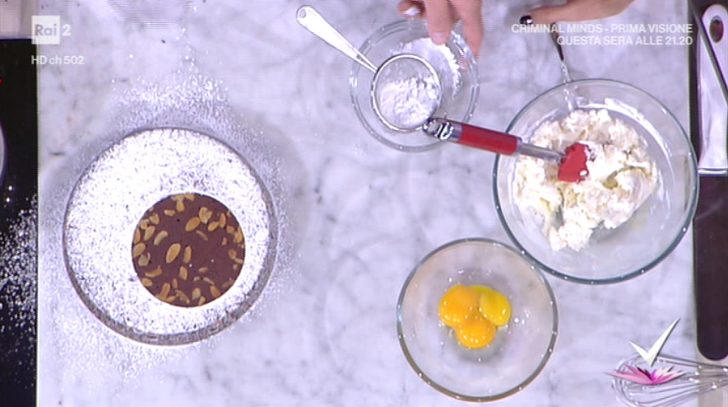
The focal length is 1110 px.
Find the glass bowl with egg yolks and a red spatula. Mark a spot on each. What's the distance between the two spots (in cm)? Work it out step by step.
Glass bowl with egg yolks: at (508, 339), depth: about 127.4 cm
Red spatula: at (511, 146), depth: about 118.0 cm
Difference across the image: about 21.5 cm
Depth difference = 127.4 - 118.0 = 9.4 cm
Total distance = sqrt(difference across the image^2 + depth difference^2) = sqrt(21.5^2 + 9.4^2) = 23.5 cm
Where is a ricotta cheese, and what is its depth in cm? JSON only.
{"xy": [594, 192], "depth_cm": 122.0}
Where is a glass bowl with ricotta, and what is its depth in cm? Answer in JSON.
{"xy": [611, 189], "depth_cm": 122.5}
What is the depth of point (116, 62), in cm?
129.3
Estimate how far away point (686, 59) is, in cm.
128.9
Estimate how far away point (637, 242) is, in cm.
126.0
